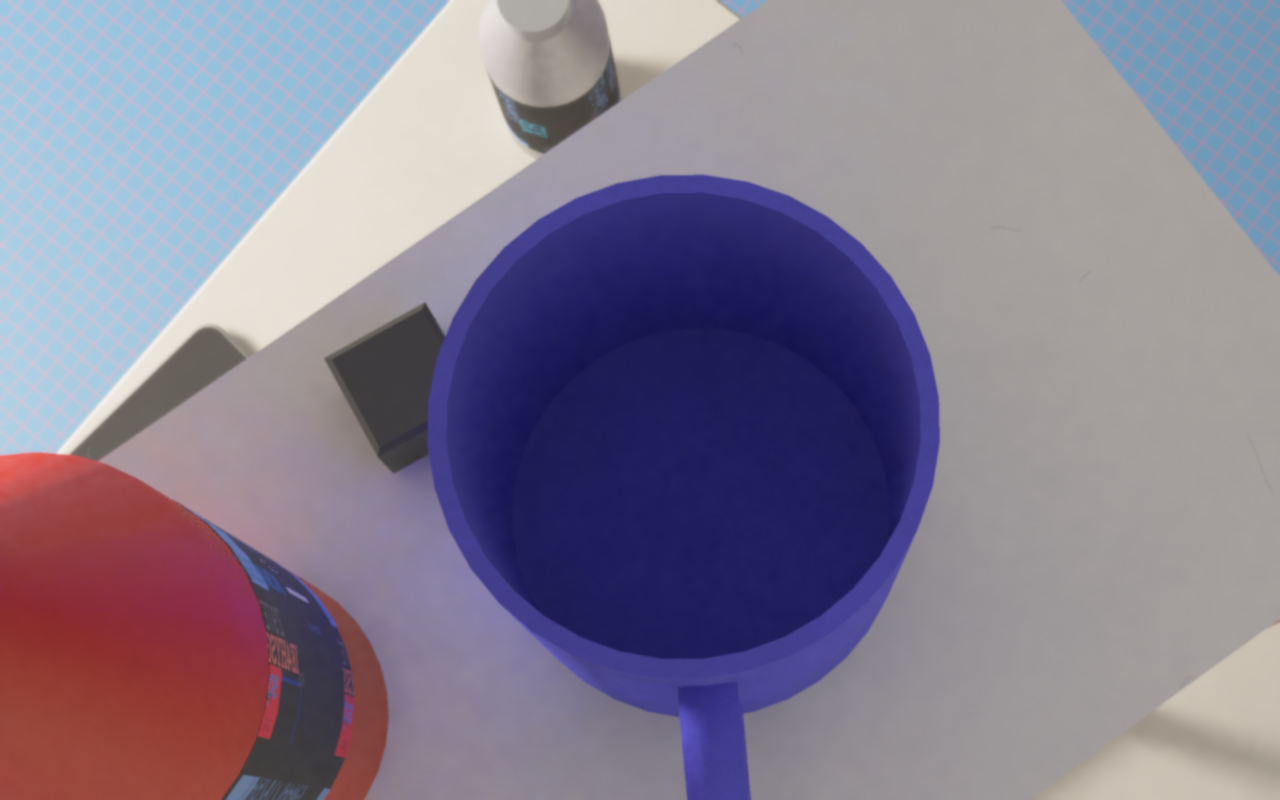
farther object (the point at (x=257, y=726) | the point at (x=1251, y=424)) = the point at (x=1251, y=424)
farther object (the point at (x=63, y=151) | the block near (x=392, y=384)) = the point at (x=63, y=151)
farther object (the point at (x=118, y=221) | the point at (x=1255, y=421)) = the point at (x=118, y=221)
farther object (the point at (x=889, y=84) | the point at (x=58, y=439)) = the point at (x=58, y=439)
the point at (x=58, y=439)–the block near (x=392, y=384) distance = 1387mm
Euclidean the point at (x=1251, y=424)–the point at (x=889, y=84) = 100mm
